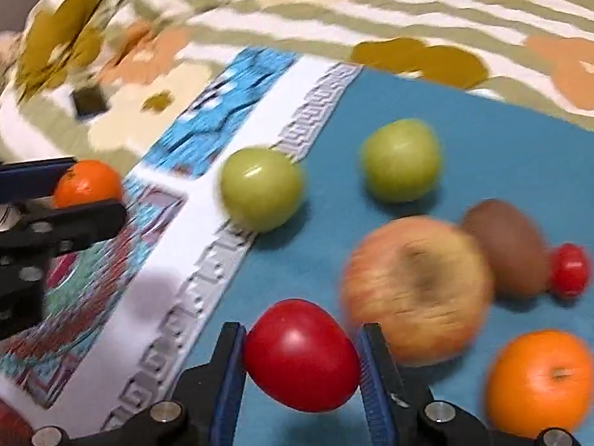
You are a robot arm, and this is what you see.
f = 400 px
If this photo were flipped horizontally, which side would the small red tomato at (571, 264) be on, right or left?
left
Would the lens need a shorter focus distance for the apple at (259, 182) than for the bigger orange at (542, 382)?
no
If you read the image row by row starting at the top edge, which of the small red tomato at (571, 264) or the apple comes up first?
the apple
Which direction, right or left, should a viewer glance to move from the apple over to the bigger orange at (542, 382) in this picture?
right
If a person has spotted the bigger orange at (542, 382), is looking leftward in the picture the right advice for finding the apple?
yes
In a list sorted by decreasing x-coordinate, would an object exactly at the image centre come before or after the small red tomato at (571, 264)?
after
